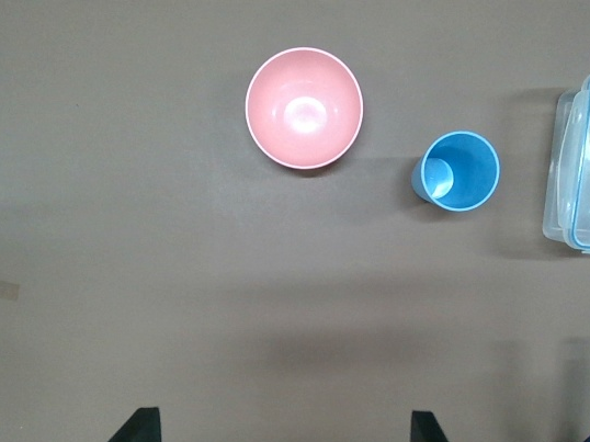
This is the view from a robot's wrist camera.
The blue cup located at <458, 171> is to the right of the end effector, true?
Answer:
yes
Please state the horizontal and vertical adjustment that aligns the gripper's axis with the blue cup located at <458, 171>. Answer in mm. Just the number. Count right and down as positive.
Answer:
191, -133
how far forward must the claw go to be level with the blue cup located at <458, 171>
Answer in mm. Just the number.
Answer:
382
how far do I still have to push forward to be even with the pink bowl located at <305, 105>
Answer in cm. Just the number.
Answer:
38.6
